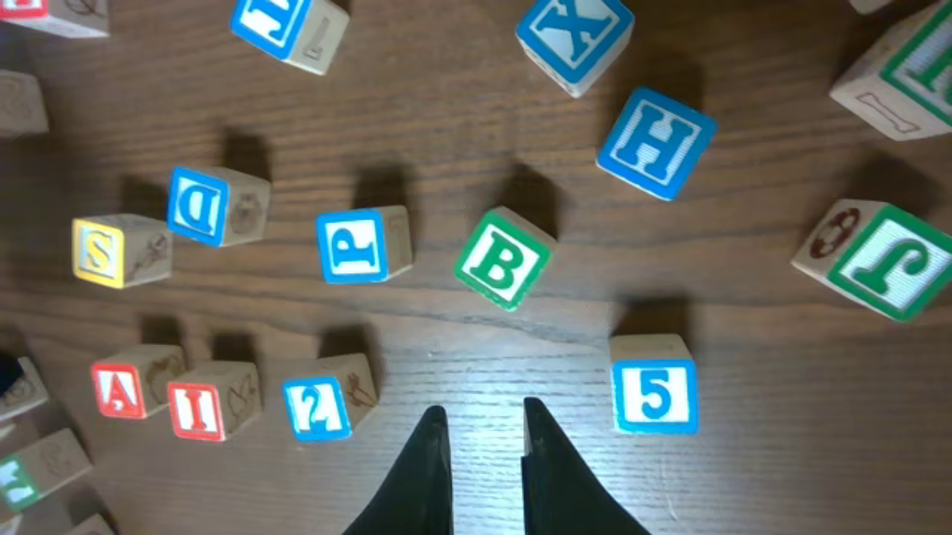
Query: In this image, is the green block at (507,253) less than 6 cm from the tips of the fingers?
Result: Nope.
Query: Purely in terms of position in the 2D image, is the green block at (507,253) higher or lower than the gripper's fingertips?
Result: Higher.
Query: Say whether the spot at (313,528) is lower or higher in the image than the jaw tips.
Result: Lower.
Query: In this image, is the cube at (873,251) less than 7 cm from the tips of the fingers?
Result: Nope.
